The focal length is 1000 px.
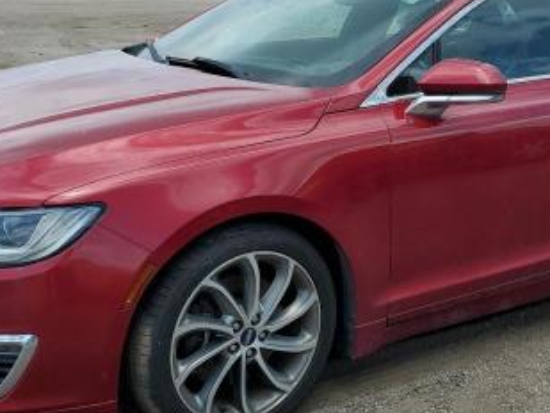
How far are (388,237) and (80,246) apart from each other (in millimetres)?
1162

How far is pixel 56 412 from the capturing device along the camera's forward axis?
308 cm

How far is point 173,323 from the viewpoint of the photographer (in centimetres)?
313

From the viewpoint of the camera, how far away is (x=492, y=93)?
346 cm

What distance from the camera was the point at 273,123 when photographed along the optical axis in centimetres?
336

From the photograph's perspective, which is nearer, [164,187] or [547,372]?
[164,187]

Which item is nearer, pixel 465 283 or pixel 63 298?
pixel 63 298

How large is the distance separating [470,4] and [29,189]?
1885 millimetres

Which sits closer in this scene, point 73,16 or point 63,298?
point 63,298

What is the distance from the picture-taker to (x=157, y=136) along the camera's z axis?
10.5 feet

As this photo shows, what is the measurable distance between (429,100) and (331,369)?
120 centimetres

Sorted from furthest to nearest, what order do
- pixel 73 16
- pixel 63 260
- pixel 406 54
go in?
pixel 73 16, pixel 406 54, pixel 63 260

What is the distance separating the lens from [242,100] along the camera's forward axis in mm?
3483

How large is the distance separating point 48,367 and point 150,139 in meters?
0.76

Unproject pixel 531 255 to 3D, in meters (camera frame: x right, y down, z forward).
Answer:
(1.05, 0.20, 4.06)

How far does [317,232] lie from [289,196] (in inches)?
8.9

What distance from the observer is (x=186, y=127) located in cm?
326

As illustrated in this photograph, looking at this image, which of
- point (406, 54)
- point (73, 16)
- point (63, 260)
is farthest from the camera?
point (73, 16)

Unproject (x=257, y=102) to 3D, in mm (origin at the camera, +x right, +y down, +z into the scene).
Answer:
(-61, -360, 3461)

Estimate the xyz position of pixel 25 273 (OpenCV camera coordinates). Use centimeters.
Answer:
(-71, 19, 291)

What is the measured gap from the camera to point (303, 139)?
3367mm

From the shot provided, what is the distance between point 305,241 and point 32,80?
1378 millimetres

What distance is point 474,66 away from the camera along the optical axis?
3.49 m
